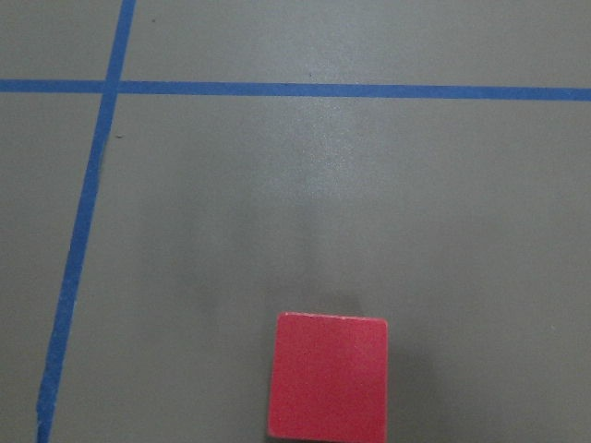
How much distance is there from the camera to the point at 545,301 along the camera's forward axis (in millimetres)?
239

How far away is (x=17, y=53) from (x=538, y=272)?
0.357 metres

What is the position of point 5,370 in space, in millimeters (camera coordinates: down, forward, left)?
(79, 221, 151)

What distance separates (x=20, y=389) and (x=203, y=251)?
11.5 centimetres

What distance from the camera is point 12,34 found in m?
0.288

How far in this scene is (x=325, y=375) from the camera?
7.24 inches

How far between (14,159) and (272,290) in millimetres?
178

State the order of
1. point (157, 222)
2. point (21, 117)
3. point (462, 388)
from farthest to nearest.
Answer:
point (21, 117), point (157, 222), point (462, 388)

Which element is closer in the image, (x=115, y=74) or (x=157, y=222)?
(x=157, y=222)

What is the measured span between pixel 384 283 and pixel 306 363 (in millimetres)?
76

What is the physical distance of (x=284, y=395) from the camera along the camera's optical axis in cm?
18.3

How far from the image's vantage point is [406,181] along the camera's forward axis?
0.854 ft

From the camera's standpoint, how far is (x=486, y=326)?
0.234 m

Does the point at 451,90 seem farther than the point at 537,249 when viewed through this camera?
Yes

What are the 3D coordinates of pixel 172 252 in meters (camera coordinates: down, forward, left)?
(0.019, 0.243, 0.070)

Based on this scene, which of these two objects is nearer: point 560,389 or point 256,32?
point 560,389

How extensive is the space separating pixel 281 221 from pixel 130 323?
10.0cm

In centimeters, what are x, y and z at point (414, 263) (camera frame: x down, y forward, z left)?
(2.5, 24.4, -6.8)

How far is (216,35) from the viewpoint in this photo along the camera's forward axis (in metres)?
0.292

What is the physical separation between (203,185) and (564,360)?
8.84 inches

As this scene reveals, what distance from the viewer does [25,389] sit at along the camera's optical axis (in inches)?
8.58

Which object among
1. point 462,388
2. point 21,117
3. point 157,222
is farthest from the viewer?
point 21,117

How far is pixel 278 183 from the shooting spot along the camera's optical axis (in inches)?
10.14
